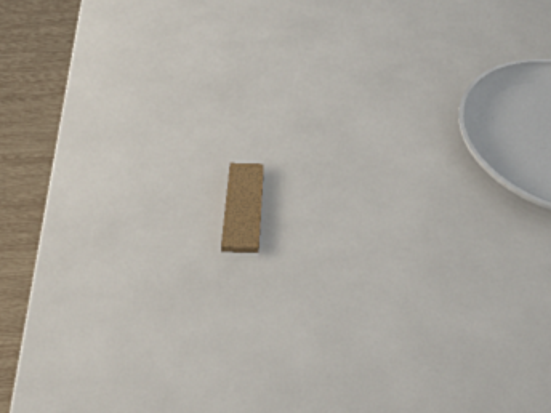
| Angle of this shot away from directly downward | 39° |
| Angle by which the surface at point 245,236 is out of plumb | 90° |
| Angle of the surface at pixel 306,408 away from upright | 90° |
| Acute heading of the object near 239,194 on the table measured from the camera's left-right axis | 88° |
